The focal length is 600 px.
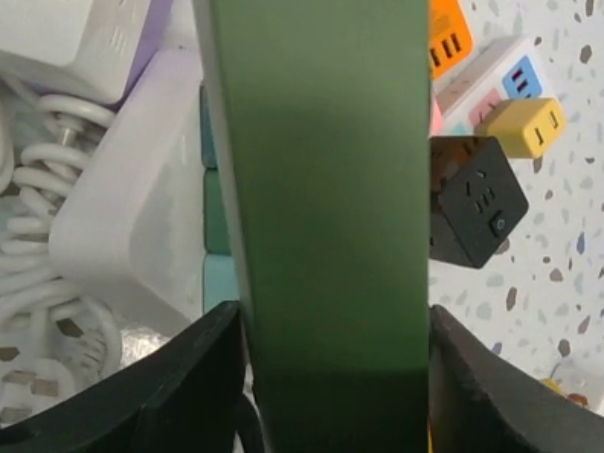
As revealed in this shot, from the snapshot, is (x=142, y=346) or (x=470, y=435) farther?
(x=142, y=346)

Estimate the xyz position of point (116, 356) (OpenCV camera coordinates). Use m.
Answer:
(-0.087, 0.061, 0.292)

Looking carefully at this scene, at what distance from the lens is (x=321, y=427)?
115 millimetres

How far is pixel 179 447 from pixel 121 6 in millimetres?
195

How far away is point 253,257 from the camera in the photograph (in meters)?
0.101

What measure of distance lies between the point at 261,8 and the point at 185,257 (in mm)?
196

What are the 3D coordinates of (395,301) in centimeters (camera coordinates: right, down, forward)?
(1.7, 1.3, 10.6)

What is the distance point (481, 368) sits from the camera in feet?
0.321

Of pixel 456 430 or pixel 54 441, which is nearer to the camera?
pixel 54 441

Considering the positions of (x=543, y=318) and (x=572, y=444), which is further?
(x=543, y=318)

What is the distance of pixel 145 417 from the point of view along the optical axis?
8.3cm

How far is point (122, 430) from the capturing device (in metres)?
0.078

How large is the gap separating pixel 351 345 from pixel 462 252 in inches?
9.58

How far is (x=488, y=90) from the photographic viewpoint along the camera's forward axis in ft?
1.339

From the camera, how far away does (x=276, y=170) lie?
95mm

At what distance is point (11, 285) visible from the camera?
26.4 centimetres
